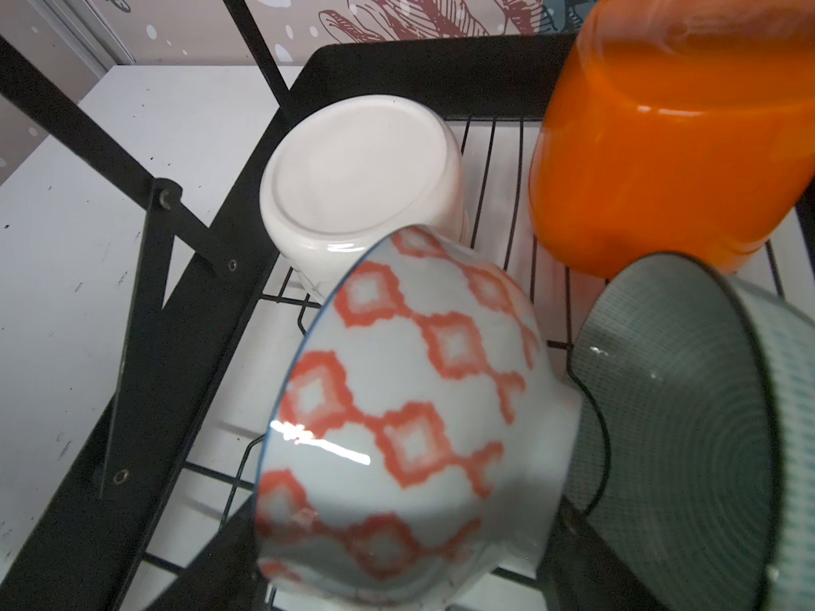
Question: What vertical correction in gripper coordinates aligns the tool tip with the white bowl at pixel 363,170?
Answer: up 6.6 cm

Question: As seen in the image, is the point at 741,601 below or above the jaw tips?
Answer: below

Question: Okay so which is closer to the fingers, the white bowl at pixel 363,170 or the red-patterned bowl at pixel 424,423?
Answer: red-patterned bowl

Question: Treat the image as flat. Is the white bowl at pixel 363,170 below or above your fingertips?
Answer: above

